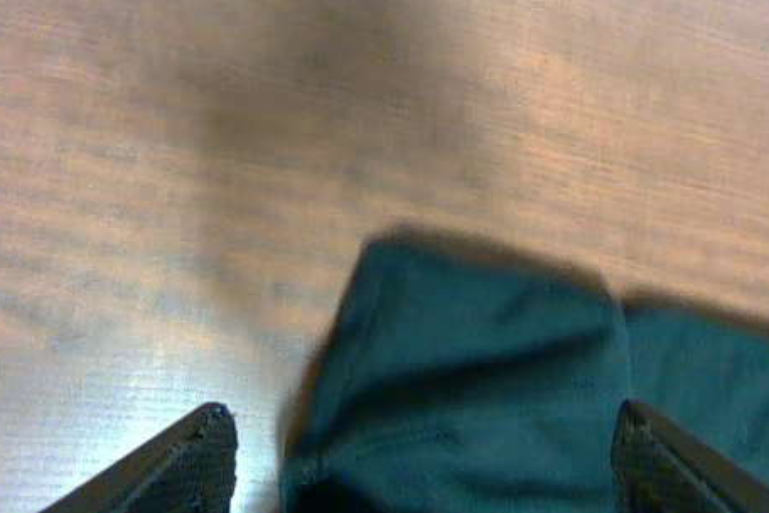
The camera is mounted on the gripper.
Query: Looking at the image, is the cloth near column 486, row 361 situated on the gripper's left or right?
Result: right
Query: How far does the TCP still need to travel forward to reach the level of the cloth near column 486, row 361 in m?
Result: 0.103 m
